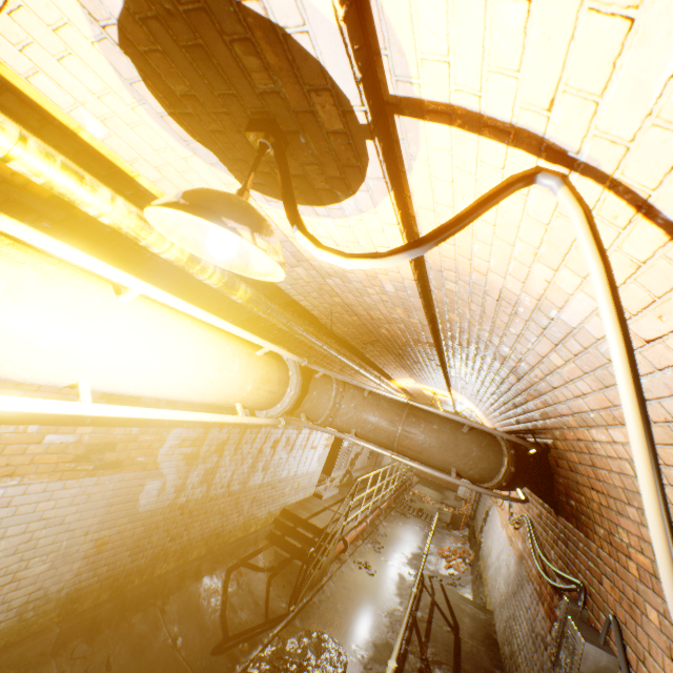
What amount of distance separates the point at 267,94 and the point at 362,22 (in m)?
0.36

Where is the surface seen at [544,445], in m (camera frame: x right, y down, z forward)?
(2.17, 1.14, 3.51)

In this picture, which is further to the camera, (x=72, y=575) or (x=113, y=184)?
(x=72, y=575)

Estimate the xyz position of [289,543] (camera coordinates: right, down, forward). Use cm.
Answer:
(-98, 432, 704)

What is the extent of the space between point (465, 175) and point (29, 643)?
17.2 feet

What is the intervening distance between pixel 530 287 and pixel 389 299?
123 centimetres

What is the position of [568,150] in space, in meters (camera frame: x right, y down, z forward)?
(0.58, -0.46, 0.84)

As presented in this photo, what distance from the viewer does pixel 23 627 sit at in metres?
3.21

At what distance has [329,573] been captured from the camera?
740cm

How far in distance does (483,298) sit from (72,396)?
3424mm

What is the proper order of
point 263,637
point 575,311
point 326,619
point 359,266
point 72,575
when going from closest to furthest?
point 359,266
point 575,311
point 72,575
point 263,637
point 326,619

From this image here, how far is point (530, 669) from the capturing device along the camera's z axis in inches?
151

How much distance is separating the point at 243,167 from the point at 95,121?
70 cm

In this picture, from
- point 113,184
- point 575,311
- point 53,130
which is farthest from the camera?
point 113,184

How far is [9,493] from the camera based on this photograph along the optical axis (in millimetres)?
2799

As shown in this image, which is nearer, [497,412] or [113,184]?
[113,184]

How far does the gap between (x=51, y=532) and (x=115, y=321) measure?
328cm

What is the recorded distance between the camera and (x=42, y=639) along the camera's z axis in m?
3.29

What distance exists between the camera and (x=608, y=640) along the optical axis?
2.43m

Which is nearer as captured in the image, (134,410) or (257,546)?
(134,410)

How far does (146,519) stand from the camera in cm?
421

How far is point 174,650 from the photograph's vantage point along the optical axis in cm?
421

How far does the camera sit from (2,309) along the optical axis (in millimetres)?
980
